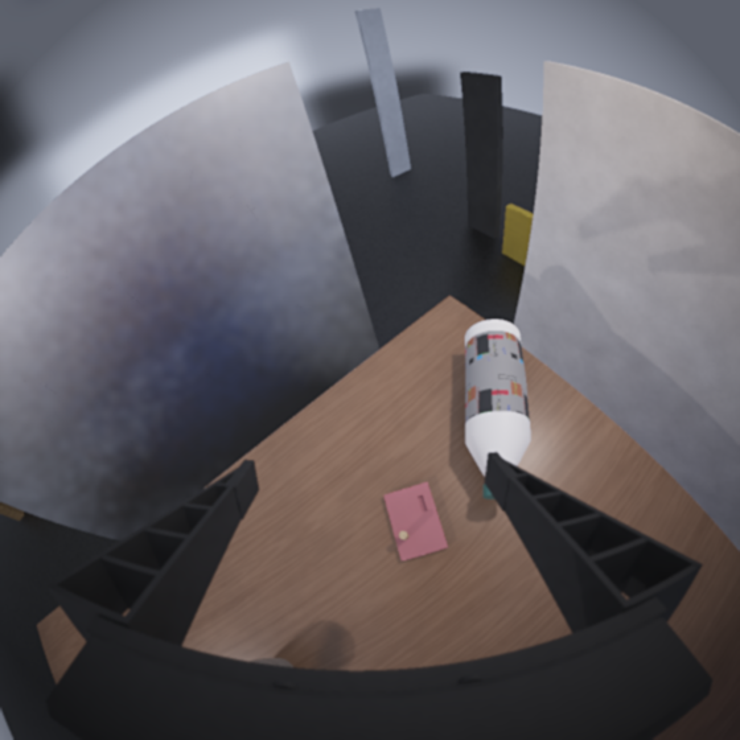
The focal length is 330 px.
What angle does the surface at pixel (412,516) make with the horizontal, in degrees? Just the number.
0
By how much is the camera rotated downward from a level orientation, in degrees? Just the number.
56
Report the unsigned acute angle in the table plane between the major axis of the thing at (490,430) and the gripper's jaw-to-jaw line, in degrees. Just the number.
80
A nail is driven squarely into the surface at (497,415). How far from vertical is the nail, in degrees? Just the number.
9
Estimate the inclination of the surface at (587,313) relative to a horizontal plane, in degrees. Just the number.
90
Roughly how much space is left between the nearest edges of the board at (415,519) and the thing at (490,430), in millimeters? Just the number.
52
